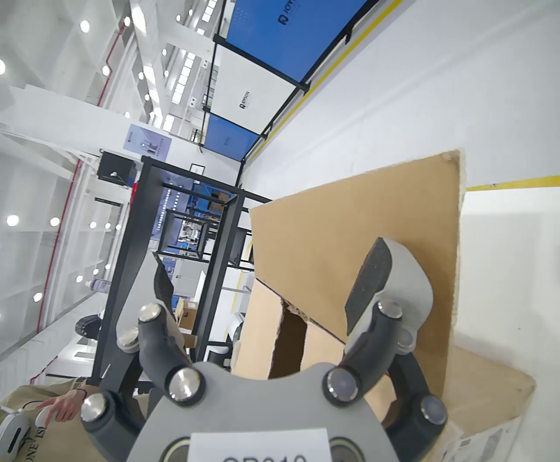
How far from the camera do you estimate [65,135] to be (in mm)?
2794

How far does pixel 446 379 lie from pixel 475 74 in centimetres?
130.1

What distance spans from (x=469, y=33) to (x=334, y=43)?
4.985ft

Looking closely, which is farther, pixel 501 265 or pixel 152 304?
pixel 501 265

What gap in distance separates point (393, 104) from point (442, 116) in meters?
0.397

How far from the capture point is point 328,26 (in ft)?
6.005

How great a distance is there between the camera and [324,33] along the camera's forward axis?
1897 mm

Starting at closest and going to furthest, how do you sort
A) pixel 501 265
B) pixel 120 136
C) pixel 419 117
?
pixel 501 265
pixel 419 117
pixel 120 136

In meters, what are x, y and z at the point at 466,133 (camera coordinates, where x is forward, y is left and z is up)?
(0.804, -0.787, 0.396)

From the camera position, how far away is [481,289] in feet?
0.677

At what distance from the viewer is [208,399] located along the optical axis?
5.5 centimetres

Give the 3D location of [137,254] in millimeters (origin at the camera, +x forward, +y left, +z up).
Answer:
(782, 510, -93)

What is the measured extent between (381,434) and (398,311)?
1.37 inches

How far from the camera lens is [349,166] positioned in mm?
1460

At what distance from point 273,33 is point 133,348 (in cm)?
282.4

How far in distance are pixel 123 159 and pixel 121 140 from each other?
270 millimetres

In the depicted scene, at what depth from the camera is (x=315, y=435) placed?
0.046 m

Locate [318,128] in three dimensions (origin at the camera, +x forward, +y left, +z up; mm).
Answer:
(2054, -433, 990)

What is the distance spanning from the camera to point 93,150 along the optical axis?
2908 millimetres

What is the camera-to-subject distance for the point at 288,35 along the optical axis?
2.012 m

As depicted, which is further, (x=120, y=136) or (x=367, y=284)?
(x=120, y=136)

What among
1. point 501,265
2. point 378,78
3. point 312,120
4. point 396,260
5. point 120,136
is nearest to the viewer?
point 396,260
